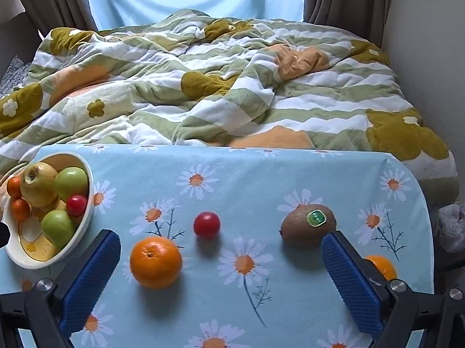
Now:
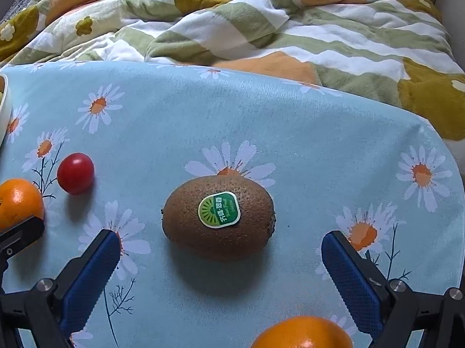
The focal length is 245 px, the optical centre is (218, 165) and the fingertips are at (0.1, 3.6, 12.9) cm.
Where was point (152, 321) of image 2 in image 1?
[286, 298]
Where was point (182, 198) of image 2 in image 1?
[296, 218]
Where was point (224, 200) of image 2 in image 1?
[317, 213]
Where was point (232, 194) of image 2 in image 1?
[318, 210]
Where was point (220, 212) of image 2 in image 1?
[317, 219]
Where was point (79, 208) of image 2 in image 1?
[211, 248]
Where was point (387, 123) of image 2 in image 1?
[370, 163]
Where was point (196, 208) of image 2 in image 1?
[306, 220]
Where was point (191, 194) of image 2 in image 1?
[299, 216]
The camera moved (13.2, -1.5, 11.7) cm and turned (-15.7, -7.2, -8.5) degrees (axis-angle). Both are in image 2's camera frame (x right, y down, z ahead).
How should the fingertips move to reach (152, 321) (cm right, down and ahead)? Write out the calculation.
Same point in image 1: (286, 298)
Lens distortion: too large to triangulate
Depth ≈ 13.6 cm
Right of the camera ≈ -4.5 cm
Down from the camera ≈ 10.6 cm
From the fingertips = (right, down, depth) - fingertips = (-4.5, 10.6, 13.6) - (0.1, 3.6, 12.9) = (-4.6, 7.0, 0.7) cm
If I closed now, would that point be between the fingertips? no
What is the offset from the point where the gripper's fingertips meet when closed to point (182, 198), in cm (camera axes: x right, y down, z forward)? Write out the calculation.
Same point in image 1: (296, 218)
Lens distortion: small
Without the rotation = (296, 218) rotated by (15.7, 7.2, 8.5) degrees = (325, 165)
Shift in x = 325 - 182 = 143 px
Pixels from centre = 325 - 218 = 107 px
Depth = (focal length * move right - pixels from centre * move ahead) / shift = (245 * 13.2 - 107 * 11.7) / 143 = (3234 - 1251.9) / 143 = 1982.1 / 143 = 13.9 cm
Right of the camera = (x - centre x) * depth / focal length = (182 - 218) * 13.9 / 245 = -2.0 cm
Down from the camera = (y - centre y) * depth / focal length = (198 - 165) * 13.9 / 245 = 1.9 cm
From the fingertips = (right, down, depth) - fingertips = (-2.0, 1.9, 13.9) - (0.1, 3.6, 12.9) = (-2.1, -1.7, 1.0) cm
If I closed now, would that point be between the fingertips? maybe
